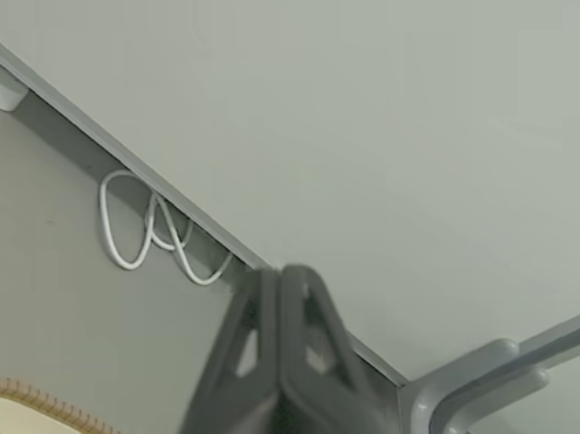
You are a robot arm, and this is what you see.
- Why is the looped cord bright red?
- It isn't red; it's white.
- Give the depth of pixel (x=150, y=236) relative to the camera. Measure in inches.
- Roughly 33.3 inches
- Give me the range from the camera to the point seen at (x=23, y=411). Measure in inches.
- Roughly 16.8 inches
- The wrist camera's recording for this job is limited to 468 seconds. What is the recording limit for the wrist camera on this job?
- 468 seconds
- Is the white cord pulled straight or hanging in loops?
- The white cord is hanging in loops.
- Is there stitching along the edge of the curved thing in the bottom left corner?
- Yes, along its tan edge.
